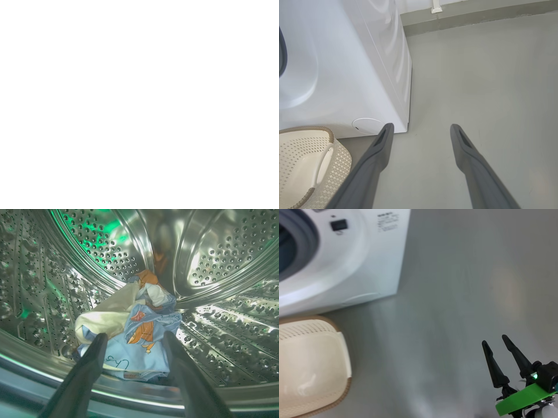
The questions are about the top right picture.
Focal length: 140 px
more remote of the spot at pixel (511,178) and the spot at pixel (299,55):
the spot at pixel (511,178)
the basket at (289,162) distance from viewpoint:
47.4 centimetres
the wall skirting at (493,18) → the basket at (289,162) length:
126.8 centimetres
